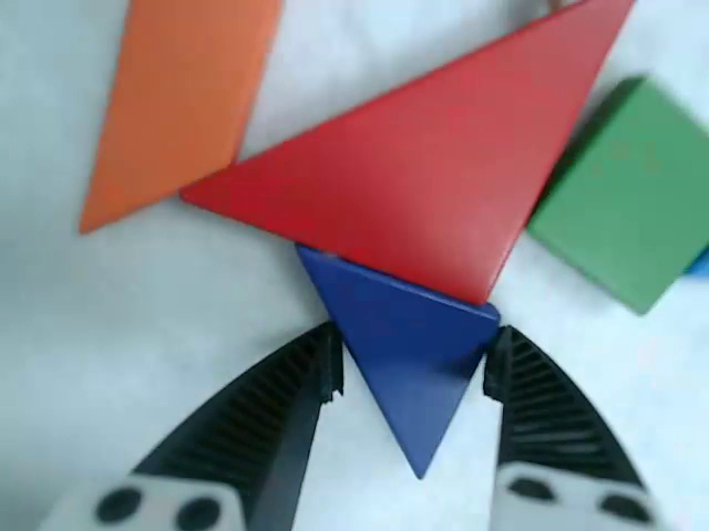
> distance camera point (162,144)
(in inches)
4.1 inches.
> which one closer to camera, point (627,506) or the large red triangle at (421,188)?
Point (627,506).
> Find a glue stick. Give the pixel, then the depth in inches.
No glue stick in view.
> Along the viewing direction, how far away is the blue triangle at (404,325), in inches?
4.4 inches.
